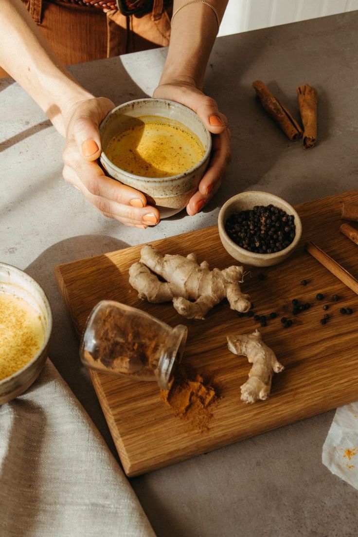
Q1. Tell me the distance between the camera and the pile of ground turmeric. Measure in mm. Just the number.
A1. 728

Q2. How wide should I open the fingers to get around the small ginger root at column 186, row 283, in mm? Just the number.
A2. 58

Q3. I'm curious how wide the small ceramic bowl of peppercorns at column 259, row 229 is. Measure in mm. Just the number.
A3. 83

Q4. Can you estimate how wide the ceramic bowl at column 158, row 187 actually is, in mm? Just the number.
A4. 107

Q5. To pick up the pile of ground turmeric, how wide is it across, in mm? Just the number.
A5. 46

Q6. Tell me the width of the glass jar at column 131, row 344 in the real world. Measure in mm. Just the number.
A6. 58

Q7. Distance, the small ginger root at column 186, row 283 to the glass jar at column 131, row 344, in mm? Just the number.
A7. 106

